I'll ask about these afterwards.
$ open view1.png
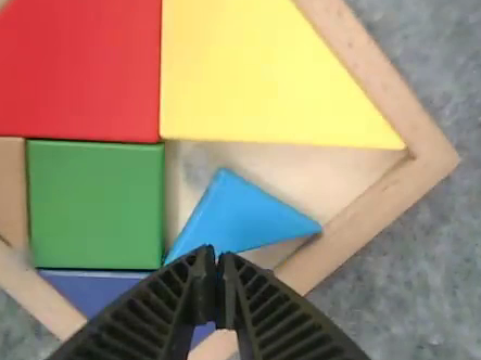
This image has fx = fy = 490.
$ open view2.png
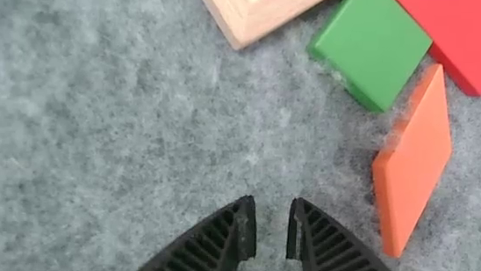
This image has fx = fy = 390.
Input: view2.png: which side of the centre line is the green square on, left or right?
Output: right
